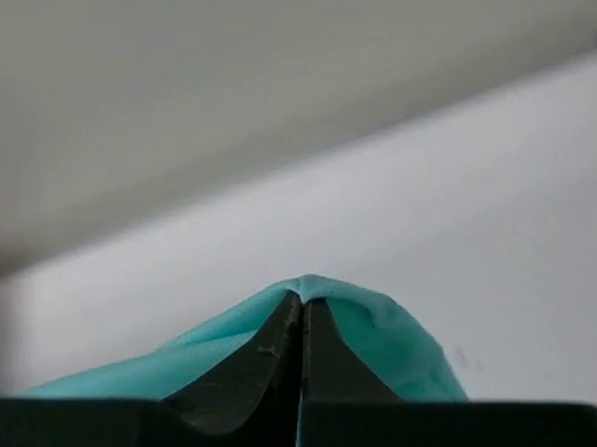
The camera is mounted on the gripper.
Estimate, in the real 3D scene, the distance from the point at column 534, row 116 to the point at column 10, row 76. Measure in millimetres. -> 546 millimetres.
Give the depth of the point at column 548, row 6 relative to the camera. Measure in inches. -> 23.9 inches.
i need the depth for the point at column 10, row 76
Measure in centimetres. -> 58.7 centimetres.
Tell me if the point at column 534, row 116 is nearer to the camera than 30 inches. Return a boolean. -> True
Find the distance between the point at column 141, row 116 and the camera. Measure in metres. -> 0.659 metres.
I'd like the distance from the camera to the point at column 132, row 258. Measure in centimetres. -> 72.1 centimetres.
